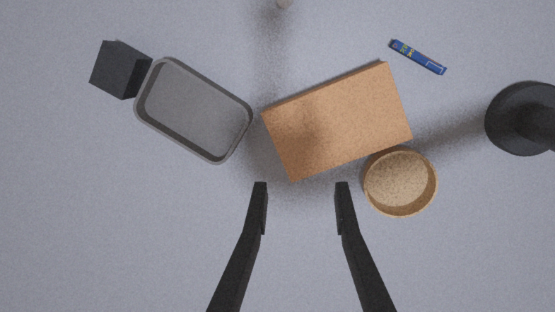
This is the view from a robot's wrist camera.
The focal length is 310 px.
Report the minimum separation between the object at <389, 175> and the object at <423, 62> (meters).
0.10
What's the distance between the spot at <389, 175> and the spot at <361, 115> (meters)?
0.10
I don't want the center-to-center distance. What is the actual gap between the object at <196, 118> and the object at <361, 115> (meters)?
0.02
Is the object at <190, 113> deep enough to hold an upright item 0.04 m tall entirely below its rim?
no
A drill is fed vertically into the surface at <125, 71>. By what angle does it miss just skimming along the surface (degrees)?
90
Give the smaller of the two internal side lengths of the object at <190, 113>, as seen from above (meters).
0.08
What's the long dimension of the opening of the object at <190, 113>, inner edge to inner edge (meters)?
0.13
